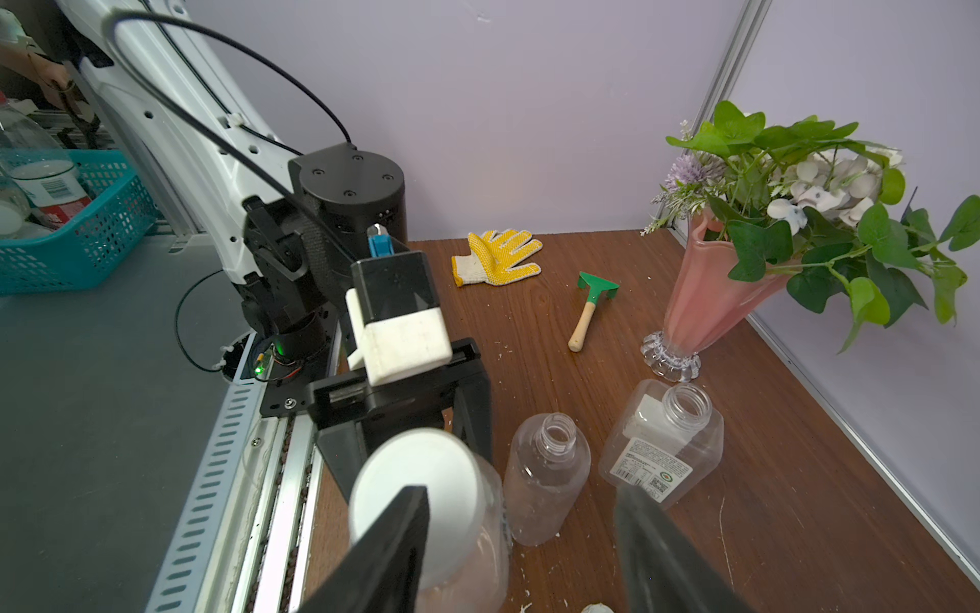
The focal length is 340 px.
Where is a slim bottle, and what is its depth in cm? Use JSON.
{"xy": [546, 472], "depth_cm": 28.0}
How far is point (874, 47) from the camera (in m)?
0.453
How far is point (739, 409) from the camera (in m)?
0.515
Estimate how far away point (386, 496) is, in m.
0.107
